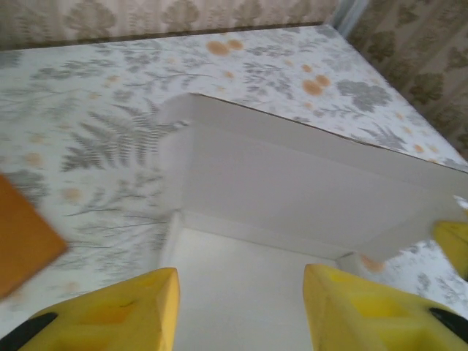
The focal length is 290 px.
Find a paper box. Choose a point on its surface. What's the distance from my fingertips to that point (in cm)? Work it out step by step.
Where the fingertips would meet: at (241, 280), depth ≈ 9.4 cm
Paper box: at (254, 175), depth ≈ 21.7 cm
Forward = object depth − fingertip depth = 21.7 − 9.4 = 12.3 cm
Right of the fingertips ≈ 1.2 cm
Down from the fingertips ≈ -3.4 cm
Distance = √(forward² + right² + down²) = √(12.3² + 1.2² + (-3.4)²) = 12.8 cm
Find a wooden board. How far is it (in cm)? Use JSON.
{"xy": [30, 244], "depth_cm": 24.0}
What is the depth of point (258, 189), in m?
0.233
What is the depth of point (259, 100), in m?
0.453
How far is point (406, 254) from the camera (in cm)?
37.5
